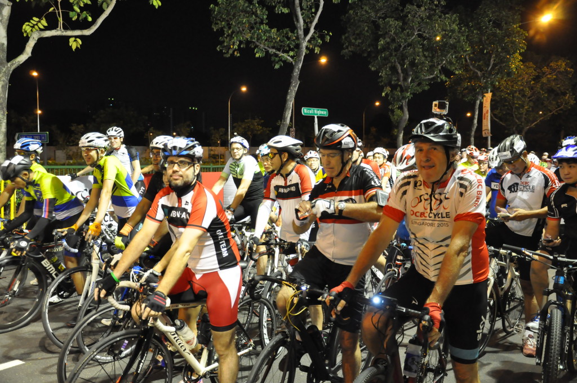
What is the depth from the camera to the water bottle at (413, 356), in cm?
272.1
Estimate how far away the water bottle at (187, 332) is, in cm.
355.1
